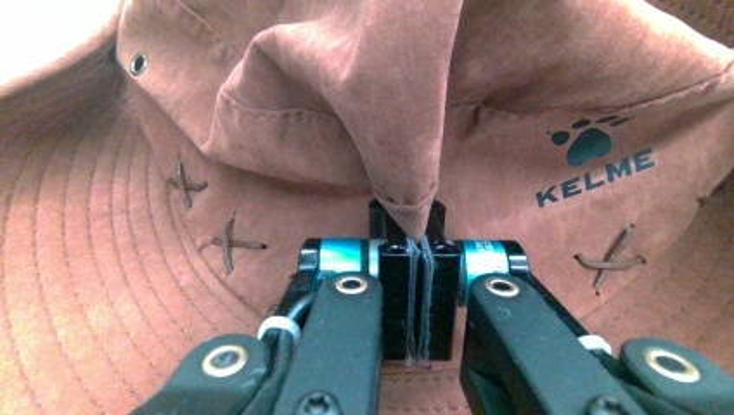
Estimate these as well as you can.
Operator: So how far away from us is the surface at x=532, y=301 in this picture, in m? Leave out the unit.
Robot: 0.071
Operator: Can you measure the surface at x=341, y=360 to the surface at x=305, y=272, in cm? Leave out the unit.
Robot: 3.3
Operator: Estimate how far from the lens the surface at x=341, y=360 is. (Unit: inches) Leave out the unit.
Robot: 2.2
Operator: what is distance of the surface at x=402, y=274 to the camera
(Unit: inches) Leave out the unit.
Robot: 3.5
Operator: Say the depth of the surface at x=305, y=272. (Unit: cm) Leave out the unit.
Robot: 8.7
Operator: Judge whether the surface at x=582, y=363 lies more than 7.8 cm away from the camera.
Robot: nope
